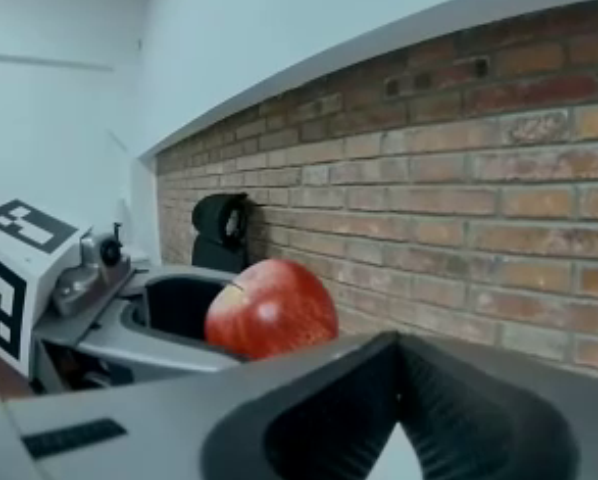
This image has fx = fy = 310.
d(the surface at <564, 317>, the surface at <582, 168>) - 22.8 cm
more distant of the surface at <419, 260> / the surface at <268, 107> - the surface at <268, 107>
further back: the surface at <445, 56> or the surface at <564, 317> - the surface at <445, 56>
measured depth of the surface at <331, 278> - 77.8 cm
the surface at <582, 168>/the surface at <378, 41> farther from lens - the surface at <378, 41>
